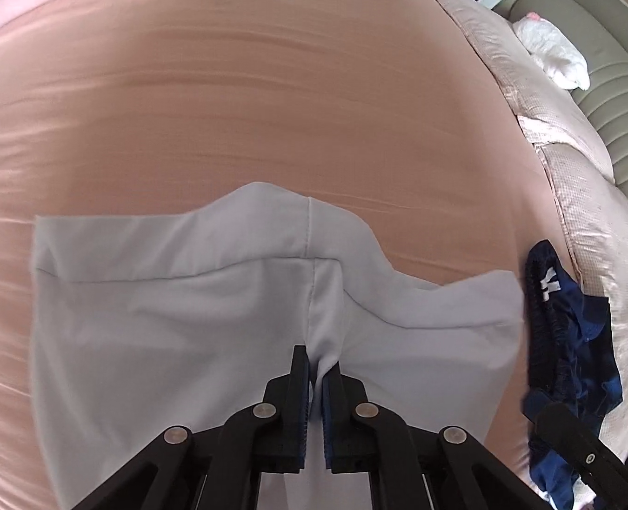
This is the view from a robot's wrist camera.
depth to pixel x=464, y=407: 0.160m
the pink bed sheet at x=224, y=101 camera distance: 0.196m
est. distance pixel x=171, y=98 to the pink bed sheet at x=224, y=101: 0.045m
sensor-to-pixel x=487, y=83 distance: 0.367m
